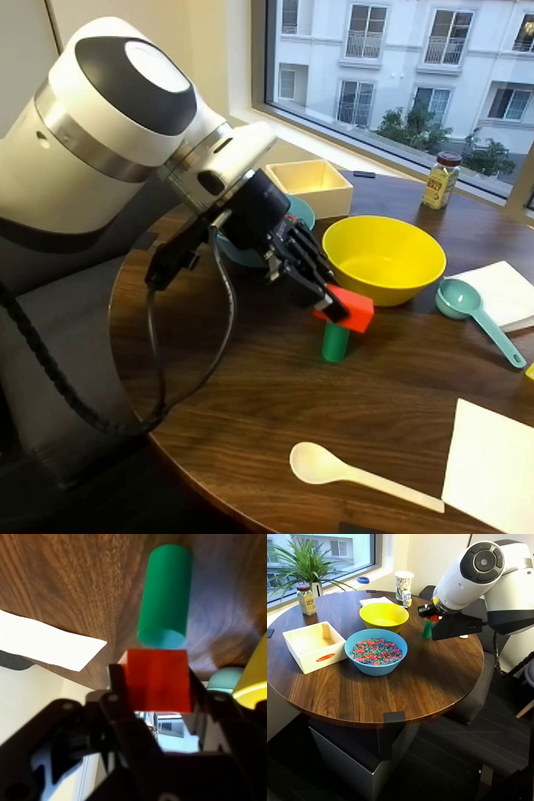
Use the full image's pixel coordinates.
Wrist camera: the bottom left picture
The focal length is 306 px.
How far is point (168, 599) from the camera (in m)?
0.176
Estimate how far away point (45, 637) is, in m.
0.363
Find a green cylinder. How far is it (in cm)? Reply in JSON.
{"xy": [166, 592], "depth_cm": 17.9}
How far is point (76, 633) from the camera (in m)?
0.345
